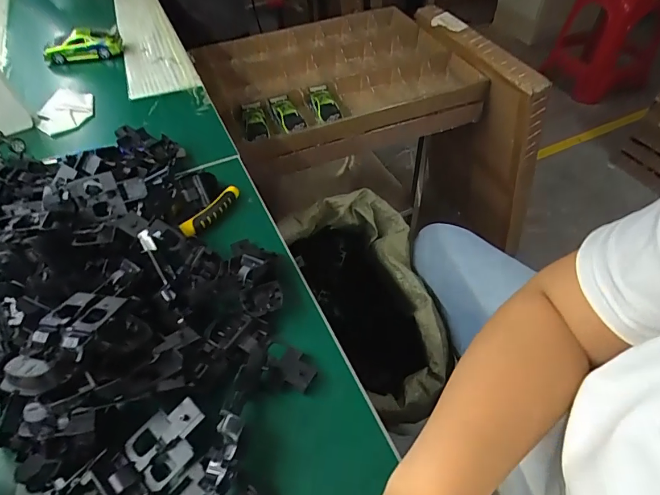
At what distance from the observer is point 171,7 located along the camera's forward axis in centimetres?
100.5

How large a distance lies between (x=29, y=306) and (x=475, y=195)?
1.324 metres

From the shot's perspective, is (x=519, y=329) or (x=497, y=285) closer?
(x=519, y=329)

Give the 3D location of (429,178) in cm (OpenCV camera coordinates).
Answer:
(31.2, -21.7, 128.8)

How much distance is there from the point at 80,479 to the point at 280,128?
0.689m

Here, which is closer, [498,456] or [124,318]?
[498,456]

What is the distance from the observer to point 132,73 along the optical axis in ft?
2.151

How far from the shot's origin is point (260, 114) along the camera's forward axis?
0.848m

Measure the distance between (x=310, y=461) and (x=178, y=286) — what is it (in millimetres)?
179

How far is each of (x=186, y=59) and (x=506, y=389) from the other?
673 mm

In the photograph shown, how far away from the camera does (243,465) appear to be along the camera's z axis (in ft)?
1.000

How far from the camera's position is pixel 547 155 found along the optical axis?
1703mm

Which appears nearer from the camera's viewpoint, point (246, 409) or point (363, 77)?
point (246, 409)

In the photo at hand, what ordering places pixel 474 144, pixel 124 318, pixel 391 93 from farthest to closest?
pixel 474 144 → pixel 391 93 → pixel 124 318

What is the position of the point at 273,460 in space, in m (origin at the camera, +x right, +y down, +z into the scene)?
(-0.043, 0.160, 0.310)

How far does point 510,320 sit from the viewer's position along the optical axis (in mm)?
314

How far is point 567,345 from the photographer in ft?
0.986

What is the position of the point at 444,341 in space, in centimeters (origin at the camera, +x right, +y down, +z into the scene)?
(18.1, 14.8, 64.6)

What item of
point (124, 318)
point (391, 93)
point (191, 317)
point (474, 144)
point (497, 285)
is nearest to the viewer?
point (124, 318)

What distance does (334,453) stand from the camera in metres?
0.313

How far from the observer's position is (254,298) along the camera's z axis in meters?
0.385

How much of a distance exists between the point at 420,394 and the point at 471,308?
0.150 metres

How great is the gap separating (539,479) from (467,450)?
128 millimetres
